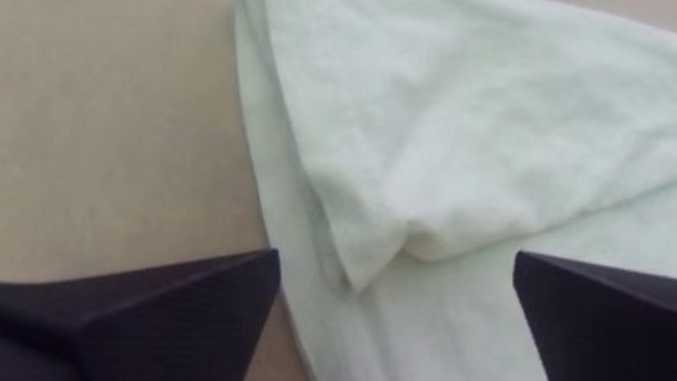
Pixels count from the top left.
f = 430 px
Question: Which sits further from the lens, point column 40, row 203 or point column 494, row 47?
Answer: It would be point column 494, row 47.

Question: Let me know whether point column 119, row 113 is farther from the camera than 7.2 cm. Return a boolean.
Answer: true

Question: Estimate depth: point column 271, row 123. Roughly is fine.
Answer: 15 cm or so.

